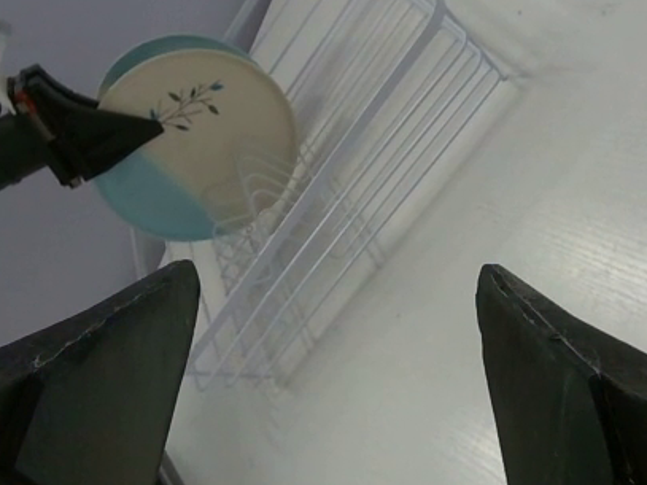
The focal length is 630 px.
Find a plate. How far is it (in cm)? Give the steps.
Pixel: (226, 118)
Edges: (194, 241), (201, 38)
Apparent size = √((201 - 194)² + (241 - 38)²) = 203 px
True size ≈ 21.1 cm
Distance from the camera = focal length × true size / apparent size = 630 × 21.1 / 203 = 65.5 cm
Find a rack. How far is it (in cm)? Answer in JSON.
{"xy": [385, 81], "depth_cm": 61.9}
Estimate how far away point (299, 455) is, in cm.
54.7
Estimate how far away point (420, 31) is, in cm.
60.9
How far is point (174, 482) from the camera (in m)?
0.688
